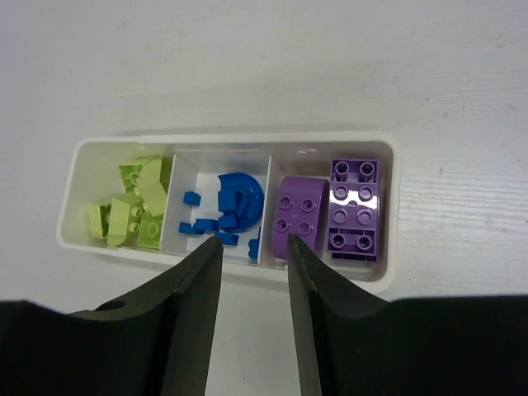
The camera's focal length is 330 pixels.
Straight-line distance, gripper fingertips to the purple lego located at (303, 195)? Answer in metres.
~0.087 metres
If the gripper moves 0.043 metres in the direction it points, is it still short of the tiny blue brick located at (191, 198), or not?
yep
In the left-right direction, how far is the tiny blue brick located at (191, 198) from the fingers? Answer in metres.
left: 0.060 metres
